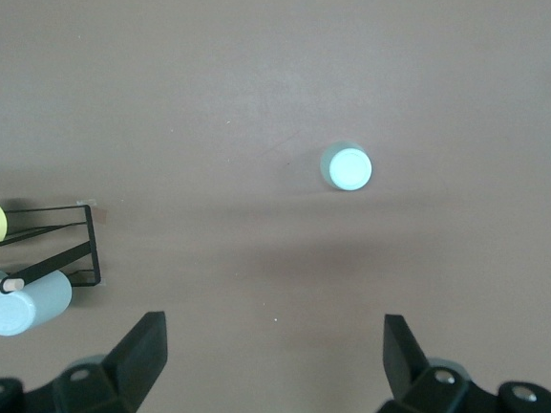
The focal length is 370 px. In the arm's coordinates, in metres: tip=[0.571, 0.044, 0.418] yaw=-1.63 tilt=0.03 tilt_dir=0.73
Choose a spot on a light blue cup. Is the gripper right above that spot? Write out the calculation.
Light blue cup: at (21, 311)
Spot straight below the gripper: (298, 201)
Offset right in the image ~ -0.332 m
Offset up in the image ~ -0.108 m
Image right, in the arm's axes = (cos(yaw), sin(yaw)) = (cos(-1.63), sin(-1.63)) = (-0.059, -0.998)
Image up, in the arm's axes = (-sin(yaw), cos(yaw)) = (0.998, -0.059)
Move = offset right * image right + offset up * image up = -0.332 * (-0.059, -0.998) + (-0.108) * (0.998, -0.059) = (-0.088, 0.338) m
New position = tip + move = (0.571, 0.044) + (-0.088, 0.338) = (0.483, 0.382) m
Distance to move = sqrt((-0.088)**2 + 0.338**2) = 0.349 m
Lined up (within 0.02 m)? 0.349 >= 0.02, so no
